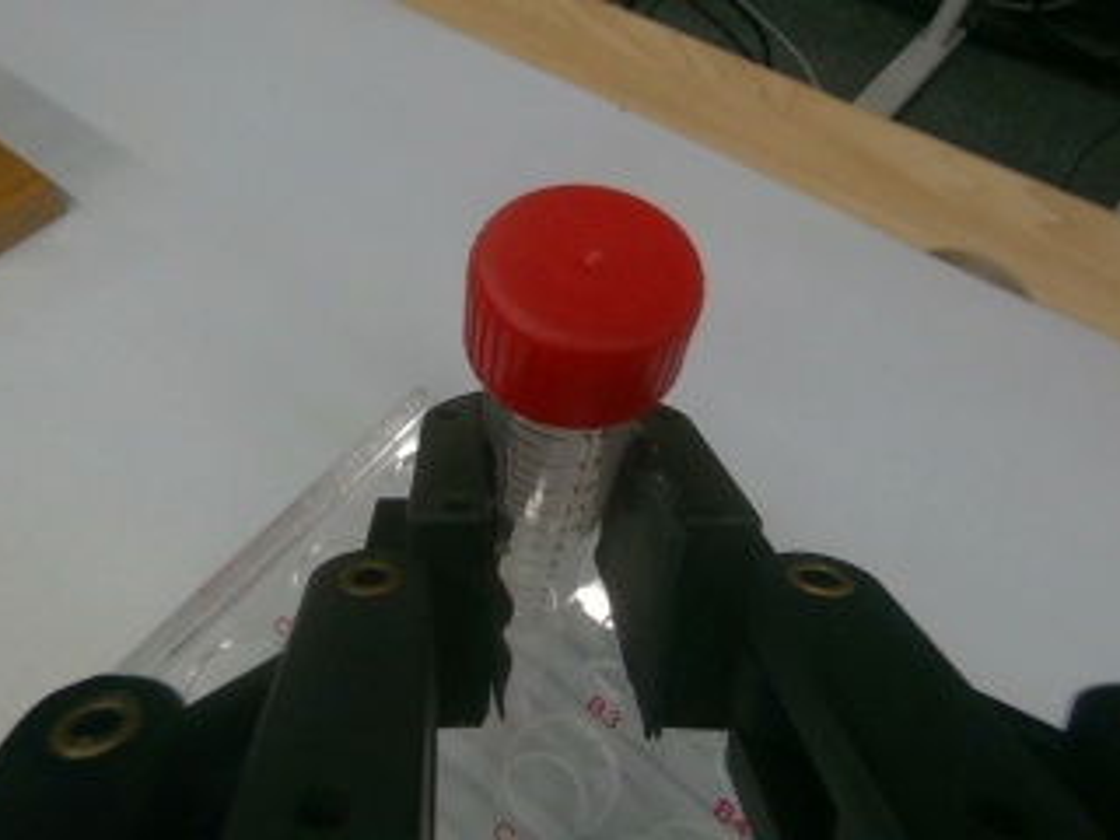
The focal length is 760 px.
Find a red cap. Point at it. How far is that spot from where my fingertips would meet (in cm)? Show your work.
Where the fingertips would meet: at (534, 463), depth ≈ 11.2 cm
Red cap: at (586, 271), depth ≈ 5.9 cm
Ahead = object depth - fingertip depth = 5.9 - 11.2 = -5.3 cm
Right of the fingertips ≈ 0.0 cm
Down from the fingertips ≈ -1.8 cm
Distance = √(ahead² + right² + down²) = √((-5.3)² + 0.0² + (-1.8)²) = 5.6 cm
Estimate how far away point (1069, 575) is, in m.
0.210
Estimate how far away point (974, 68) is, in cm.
139.6
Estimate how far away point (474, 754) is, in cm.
11.9
